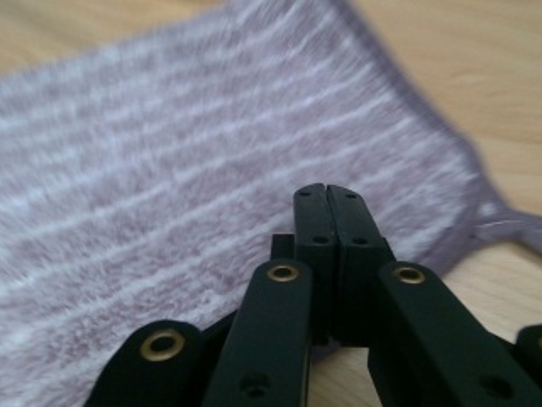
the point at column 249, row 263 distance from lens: 14.9cm
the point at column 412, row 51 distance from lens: 18.8cm
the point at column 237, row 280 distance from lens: 14.7cm
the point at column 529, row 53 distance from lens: 18.6cm
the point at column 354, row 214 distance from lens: 8.8cm
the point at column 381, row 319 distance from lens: 6.8cm
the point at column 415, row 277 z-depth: 6.9cm
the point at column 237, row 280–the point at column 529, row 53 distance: 19.0cm
